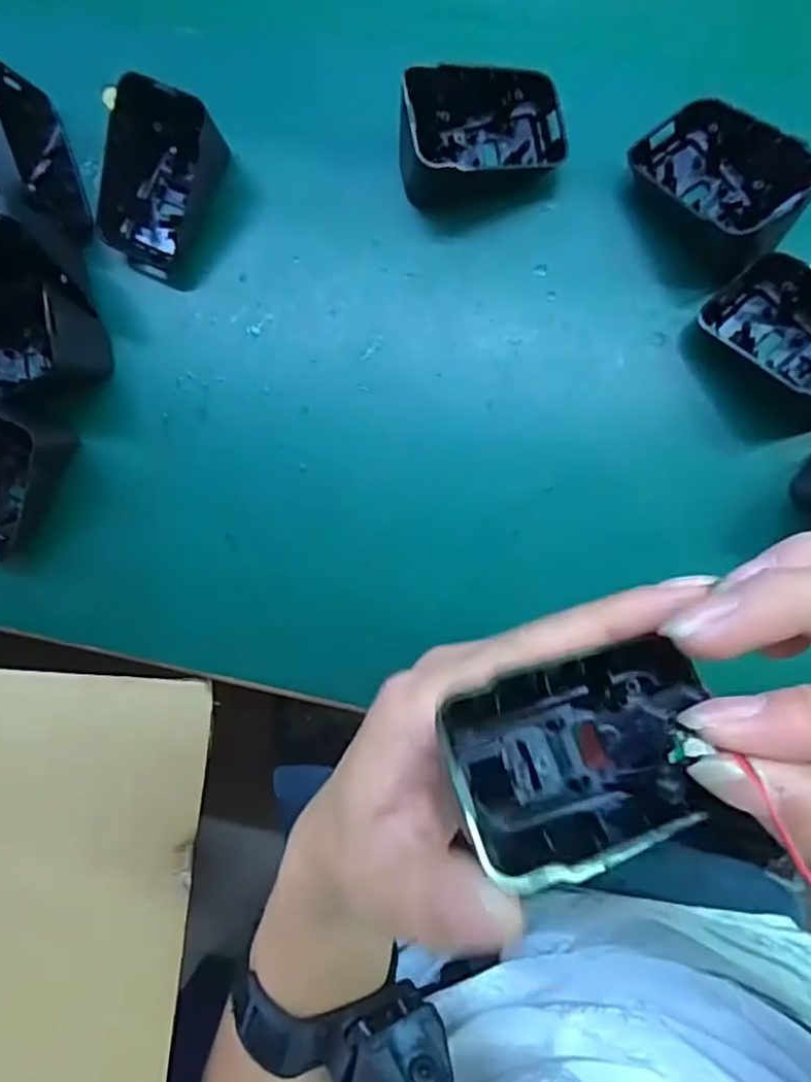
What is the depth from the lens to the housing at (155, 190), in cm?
30.8
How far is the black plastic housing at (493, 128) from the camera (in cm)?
29.3
